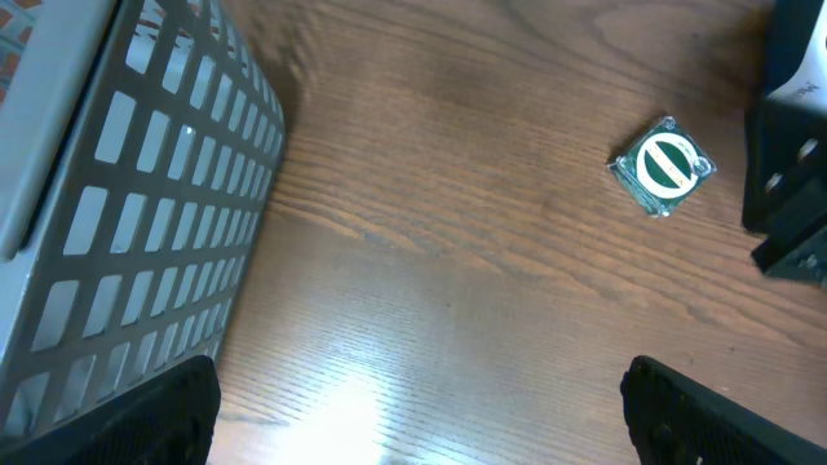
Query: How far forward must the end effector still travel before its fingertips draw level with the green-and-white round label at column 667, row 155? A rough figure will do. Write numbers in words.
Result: ten inches
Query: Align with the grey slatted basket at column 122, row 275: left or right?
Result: left
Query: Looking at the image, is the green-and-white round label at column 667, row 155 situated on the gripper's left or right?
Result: right
